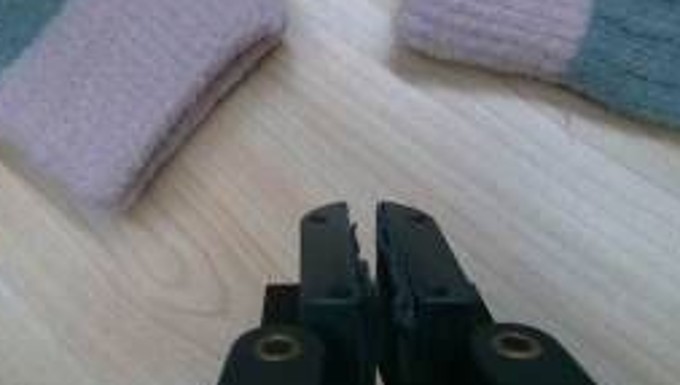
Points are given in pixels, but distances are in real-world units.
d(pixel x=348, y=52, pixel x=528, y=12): 0.050m.
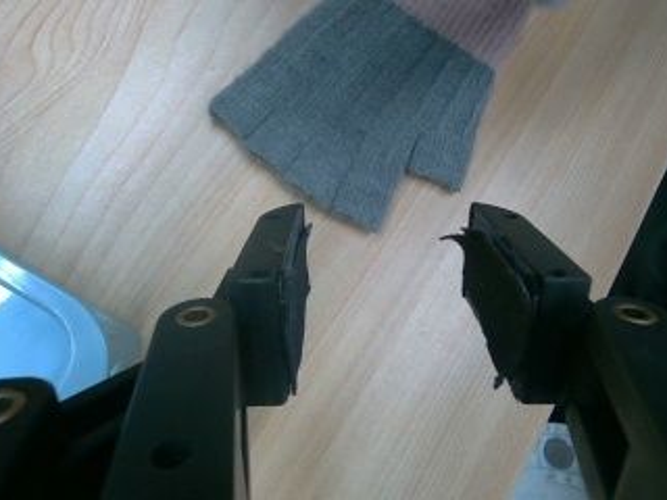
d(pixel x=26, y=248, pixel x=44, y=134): 0.049m.
